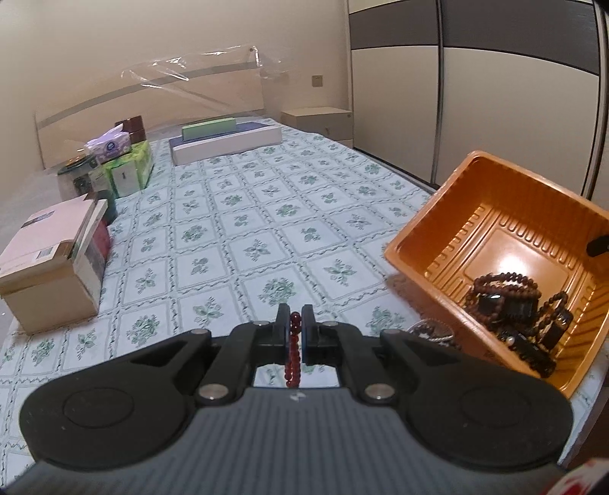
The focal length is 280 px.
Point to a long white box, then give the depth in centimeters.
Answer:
(228, 146), 84.8 centimeters

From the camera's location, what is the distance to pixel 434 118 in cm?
132.6

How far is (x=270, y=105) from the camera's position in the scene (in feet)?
5.960

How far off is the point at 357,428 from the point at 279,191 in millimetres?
564

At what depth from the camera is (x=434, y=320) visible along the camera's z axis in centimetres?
28.1

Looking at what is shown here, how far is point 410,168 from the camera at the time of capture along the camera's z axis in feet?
5.398

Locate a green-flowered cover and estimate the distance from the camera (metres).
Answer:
(247, 228), 0.472 metres

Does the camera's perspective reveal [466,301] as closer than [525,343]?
No

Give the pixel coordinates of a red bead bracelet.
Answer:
(293, 353)

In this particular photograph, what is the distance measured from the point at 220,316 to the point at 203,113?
1671 millimetres

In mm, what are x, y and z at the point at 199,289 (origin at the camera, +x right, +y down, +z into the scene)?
(-129, 62, 353)

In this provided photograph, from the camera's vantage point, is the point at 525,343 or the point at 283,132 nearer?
the point at 525,343

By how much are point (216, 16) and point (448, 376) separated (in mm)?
2054

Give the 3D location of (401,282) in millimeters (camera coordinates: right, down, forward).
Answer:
(131, 52, 339)

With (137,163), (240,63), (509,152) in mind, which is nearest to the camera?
(137,163)

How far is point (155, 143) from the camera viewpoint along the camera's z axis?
1.201 meters

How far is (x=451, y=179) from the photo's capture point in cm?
32.6

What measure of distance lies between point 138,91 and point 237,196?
144.7 centimetres

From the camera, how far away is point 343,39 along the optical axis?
1.739 m

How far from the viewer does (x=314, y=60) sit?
5.811ft
